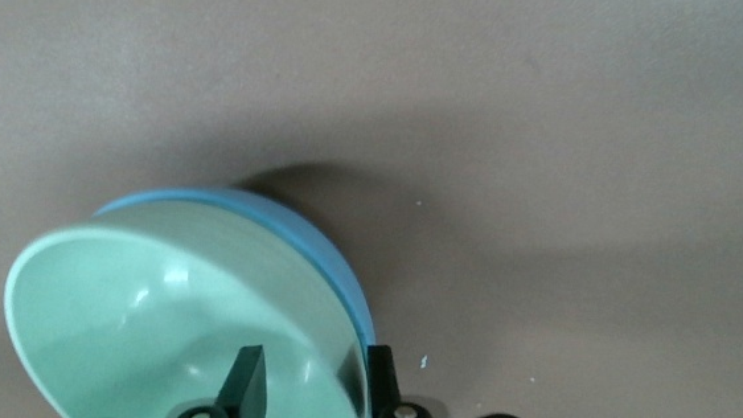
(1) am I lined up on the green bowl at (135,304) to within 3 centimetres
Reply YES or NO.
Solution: NO.
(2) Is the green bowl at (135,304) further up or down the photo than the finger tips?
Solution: Up.
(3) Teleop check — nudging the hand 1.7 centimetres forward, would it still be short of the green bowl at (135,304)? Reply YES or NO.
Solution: YES.
